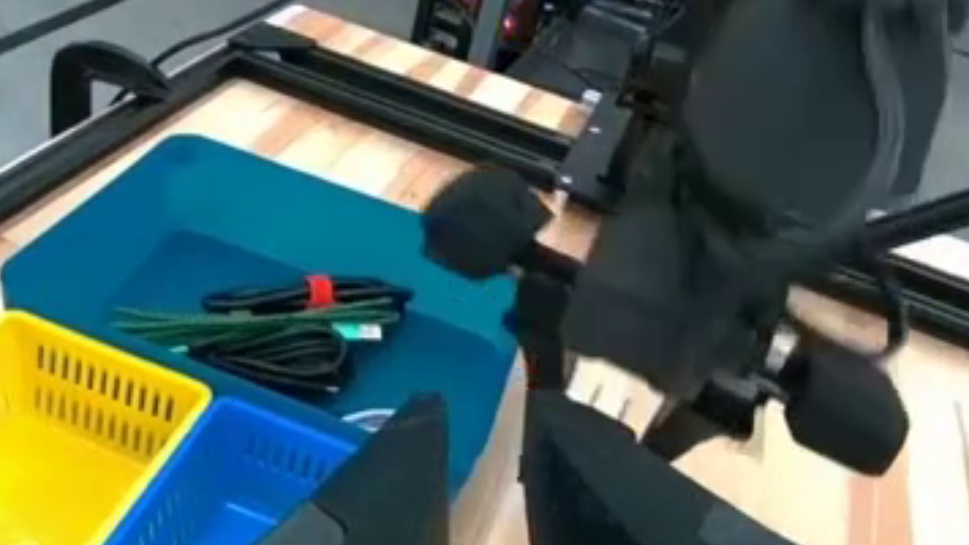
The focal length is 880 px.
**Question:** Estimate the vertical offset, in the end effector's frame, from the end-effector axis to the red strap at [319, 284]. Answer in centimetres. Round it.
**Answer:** Down: 13 cm.

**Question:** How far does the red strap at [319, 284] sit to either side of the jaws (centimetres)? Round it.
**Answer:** Left: 7 cm.

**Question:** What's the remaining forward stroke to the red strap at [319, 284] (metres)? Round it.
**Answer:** 0.40 m.

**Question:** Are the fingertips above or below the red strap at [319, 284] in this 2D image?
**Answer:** Below.

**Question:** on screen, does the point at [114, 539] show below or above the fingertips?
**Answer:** Below.

